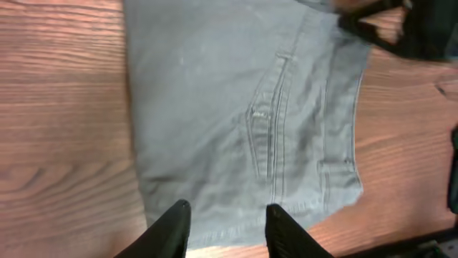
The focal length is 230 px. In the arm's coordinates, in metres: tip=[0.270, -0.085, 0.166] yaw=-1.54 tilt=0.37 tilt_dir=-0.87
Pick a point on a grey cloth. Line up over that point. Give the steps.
Grey cloth: pixel (247, 65)
Spot straight below the gripper: (184, 124)
Offset right in the image ≈ 0.073 m
Offset up in the image ≈ 0.065 m
Image right, in the arm's axes = (cos(yaw), sin(yaw)) = (cos(-1.54), sin(-1.54)) = (0.031, -1.000)
Image up, in the arm's axes = (-sin(yaw), cos(yaw)) = (1.000, 0.031)
Move = offset right × image right + offset up × image up = 0.073 × (0.031, -1.000) + 0.065 × (1.000, 0.031) = (0.067, -0.071) m
Target = tip + move = (0.270, -0.085) + (0.067, -0.071) = (0.337, -0.156) m
Distance to move = √(0.067² + (-0.071)²) = 0.098 m
Lined up to begin with (within 0.02 m)? 0.098 ≥ 0.02, so no
